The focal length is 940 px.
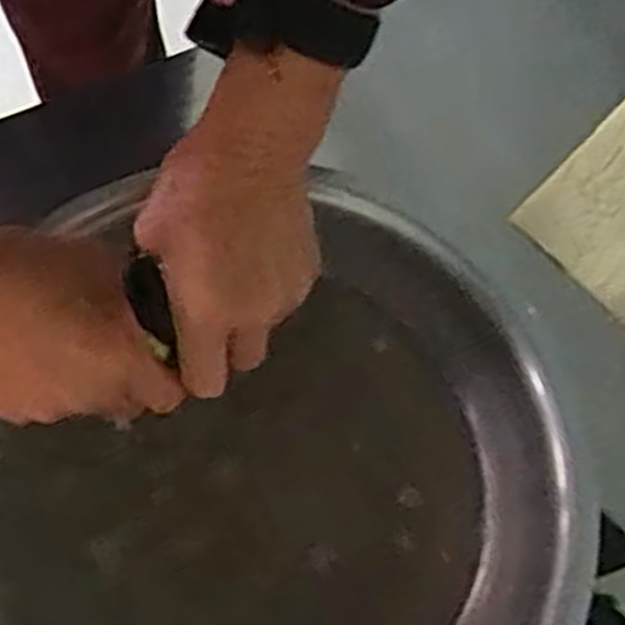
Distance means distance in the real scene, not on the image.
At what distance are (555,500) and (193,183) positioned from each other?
0.26m

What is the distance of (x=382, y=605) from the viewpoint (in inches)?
21.77

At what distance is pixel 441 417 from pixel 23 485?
249 mm

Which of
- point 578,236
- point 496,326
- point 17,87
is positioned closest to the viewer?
point 496,326

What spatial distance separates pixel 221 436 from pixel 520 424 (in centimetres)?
17.3

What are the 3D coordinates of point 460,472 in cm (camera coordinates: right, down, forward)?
(8.6, 9.4, 56.1)

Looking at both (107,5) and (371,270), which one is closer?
(371,270)

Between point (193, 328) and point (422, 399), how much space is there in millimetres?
192

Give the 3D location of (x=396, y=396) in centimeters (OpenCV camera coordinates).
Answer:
(4.9, 5.0, 56.9)

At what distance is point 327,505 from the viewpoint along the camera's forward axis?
0.56 metres

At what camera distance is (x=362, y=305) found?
0.57 meters

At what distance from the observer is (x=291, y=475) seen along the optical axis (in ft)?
1.86

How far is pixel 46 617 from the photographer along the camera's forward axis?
52.9 cm

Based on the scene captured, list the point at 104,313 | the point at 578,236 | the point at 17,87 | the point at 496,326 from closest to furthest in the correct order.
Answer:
the point at 104,313 → the point at 496,326 → the point at 578,236 → the point at 17,87

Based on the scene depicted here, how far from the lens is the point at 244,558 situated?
55.3cm

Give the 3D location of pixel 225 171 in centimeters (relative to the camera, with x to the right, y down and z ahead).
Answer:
(-3.8, -6.1, 40.4)

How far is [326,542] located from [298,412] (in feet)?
0.25

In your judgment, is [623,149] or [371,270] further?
[623,149]

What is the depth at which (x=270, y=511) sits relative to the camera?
0.56m

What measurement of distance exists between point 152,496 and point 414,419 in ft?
0.53

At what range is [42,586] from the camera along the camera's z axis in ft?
1.75

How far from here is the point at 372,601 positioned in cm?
55.3

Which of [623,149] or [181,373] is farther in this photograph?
[623,149]
